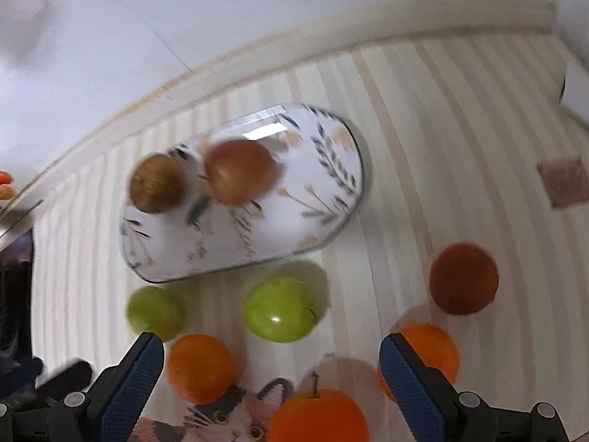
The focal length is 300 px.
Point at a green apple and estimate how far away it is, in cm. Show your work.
Pixel: (279, 311)
Endpoints: (244, 316), (314, 302)
Size in the image = √((314 - 244)² + (316 - 302)²) = 71 px
Physical size ≈ 5.7 cm
Distance = focal length × physical size / size in the image = 300 × 5.7 / 71 = 24.1 cm
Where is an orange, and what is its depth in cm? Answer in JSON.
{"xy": [200, 366], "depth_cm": 24.2}
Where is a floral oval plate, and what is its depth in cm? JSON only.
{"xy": [205, 236], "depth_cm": 31.3}
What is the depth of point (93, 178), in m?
0.434
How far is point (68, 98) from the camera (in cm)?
31.6
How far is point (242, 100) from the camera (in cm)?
34.9
